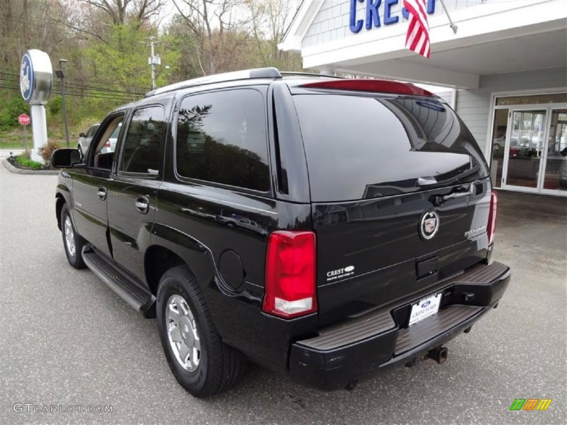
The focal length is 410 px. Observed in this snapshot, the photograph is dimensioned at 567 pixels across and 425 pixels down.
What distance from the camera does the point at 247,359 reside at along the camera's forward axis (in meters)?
2.36

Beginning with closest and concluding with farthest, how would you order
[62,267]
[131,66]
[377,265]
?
[377,265], [62,267], [131,66]

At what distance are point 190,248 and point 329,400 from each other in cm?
131

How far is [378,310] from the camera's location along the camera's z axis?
221 centimetres

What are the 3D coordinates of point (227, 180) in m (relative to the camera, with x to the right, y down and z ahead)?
(-0.32, -0.18, 2.30)

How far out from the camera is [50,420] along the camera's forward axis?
245 centimetres

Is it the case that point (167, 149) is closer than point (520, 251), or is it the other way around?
point (167, 149)

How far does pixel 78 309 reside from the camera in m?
3.94

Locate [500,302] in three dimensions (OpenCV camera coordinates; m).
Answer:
(2.20, 0.91, 4.15)

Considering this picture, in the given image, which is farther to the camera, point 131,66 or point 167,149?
point 131,66

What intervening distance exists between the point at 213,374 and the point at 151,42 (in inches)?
1517

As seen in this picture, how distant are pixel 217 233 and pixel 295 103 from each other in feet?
2.63

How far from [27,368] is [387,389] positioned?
2549mm

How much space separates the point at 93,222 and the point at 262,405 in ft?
8.25

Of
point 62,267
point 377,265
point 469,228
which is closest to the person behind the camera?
point 377,265

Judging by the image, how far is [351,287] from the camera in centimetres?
208

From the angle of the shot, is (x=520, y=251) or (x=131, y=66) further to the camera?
(x=131, y=66)

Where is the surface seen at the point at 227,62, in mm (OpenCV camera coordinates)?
(-5144, -13844, 37906)

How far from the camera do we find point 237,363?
2434mm

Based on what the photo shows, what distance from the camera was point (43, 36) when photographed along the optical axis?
40.1 meters

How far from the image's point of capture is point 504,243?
20.4 ft

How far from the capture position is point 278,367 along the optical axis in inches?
80.0

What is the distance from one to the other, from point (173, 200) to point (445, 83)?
10124 millimetres
